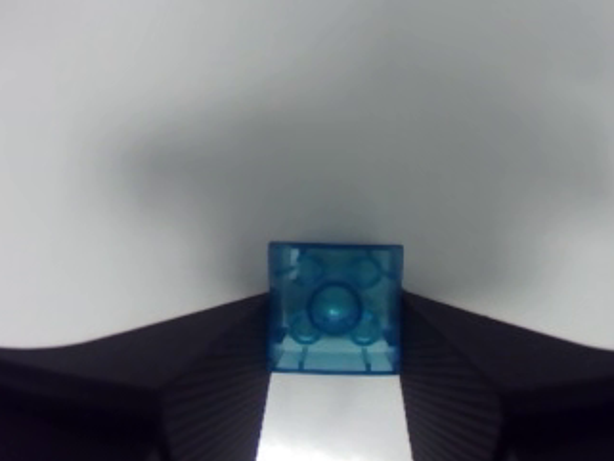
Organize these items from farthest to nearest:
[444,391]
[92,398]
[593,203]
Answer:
[593,203] → [444,391] → [92,398]

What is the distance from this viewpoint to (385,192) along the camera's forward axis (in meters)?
0.123

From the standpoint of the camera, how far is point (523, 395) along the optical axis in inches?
1.70

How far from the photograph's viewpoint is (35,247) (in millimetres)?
133

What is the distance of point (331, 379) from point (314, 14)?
0.113 metres

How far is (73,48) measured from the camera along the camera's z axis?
13.5 cm

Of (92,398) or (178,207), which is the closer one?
(92,398)

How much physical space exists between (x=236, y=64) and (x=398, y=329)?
0.303ft

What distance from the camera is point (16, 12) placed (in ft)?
0.456

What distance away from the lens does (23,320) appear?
0.133 metres

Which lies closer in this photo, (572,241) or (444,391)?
(444,391)

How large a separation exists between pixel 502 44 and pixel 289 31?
0.069 meters

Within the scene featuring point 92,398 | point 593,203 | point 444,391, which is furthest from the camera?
point 593,203

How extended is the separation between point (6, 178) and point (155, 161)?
0.219 feet

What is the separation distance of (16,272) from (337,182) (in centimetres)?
12.0

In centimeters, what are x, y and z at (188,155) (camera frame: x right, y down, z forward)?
(-3.6, -2.2, 12.9)

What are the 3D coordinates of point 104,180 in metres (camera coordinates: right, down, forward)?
(-0.067, -0.015, 0.131)

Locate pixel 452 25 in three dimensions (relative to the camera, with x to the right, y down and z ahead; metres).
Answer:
(0.046, -0.065, 0.122)

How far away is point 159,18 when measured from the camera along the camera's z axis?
0.432ft

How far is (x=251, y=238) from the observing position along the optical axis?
0.413ft

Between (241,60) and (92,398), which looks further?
(241,60)

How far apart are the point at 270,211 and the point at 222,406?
2.70 inches

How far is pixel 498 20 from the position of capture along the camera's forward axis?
0.121m
